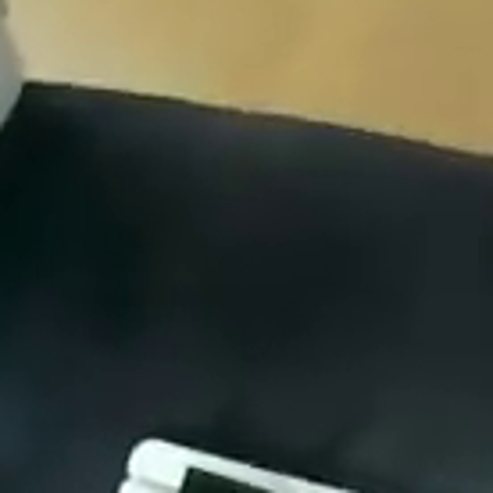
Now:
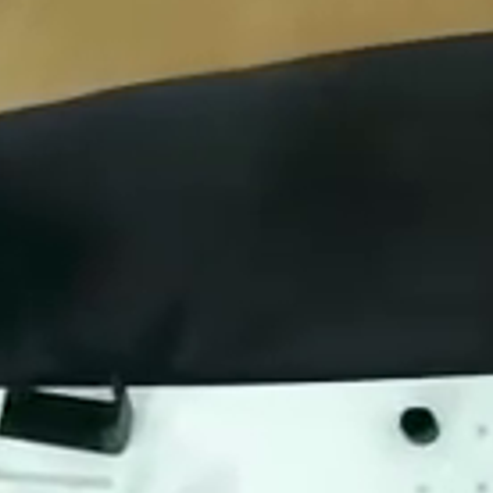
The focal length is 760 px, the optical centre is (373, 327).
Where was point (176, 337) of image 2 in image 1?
[345, 431]
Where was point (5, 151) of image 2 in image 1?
[168, 151]
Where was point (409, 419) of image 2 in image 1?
out of view
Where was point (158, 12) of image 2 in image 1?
out of view
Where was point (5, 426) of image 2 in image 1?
out of view
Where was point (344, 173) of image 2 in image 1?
out of view
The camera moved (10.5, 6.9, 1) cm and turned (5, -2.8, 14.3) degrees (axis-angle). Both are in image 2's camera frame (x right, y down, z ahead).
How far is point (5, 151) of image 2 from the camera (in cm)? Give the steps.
In image 1: (168, 151)
Lens distortion: too large to triangulate
Depth ≈ 39.3 cm
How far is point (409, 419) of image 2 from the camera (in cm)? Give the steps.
In image 1: out of view, so can't triangulate
Depth ≈ 24.9 cm
